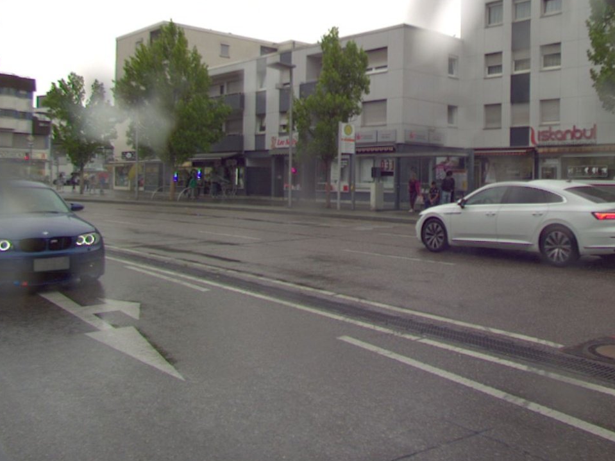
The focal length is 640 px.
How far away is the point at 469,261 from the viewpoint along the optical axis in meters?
11.6

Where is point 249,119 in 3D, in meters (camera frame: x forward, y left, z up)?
(43.13, 3.84, 7.28)

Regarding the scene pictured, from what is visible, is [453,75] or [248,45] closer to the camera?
[453,75]

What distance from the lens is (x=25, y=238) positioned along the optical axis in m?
9.01

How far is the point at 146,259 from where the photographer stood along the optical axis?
1231 centimetres

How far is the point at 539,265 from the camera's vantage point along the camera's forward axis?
10.7 meters

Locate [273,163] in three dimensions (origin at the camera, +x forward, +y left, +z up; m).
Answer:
(45.09, 2.32, 4.60)

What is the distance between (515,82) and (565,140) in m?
4.21

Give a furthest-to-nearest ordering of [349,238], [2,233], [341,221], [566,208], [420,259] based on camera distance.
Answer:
[341,221] → [349,238] → [420,259] → [566,208] → [2,233]

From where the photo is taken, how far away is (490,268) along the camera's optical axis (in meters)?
10.9

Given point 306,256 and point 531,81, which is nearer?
point 306,256

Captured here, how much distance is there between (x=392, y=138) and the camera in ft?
107

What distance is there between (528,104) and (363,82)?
9.55 metres

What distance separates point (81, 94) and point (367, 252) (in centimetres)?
4559

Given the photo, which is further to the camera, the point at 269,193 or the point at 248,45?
the point at 248,45

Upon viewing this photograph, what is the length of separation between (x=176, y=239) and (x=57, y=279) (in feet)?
22.8

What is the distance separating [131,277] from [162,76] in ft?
106

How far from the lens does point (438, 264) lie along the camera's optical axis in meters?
10.9

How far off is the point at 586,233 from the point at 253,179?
3546 cm

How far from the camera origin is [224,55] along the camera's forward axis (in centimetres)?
6003

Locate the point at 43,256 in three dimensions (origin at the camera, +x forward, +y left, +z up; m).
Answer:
(9.09, 3.52, -0.31)

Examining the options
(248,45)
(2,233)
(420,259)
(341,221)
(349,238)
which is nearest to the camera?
(2,233)

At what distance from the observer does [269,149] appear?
136 feet
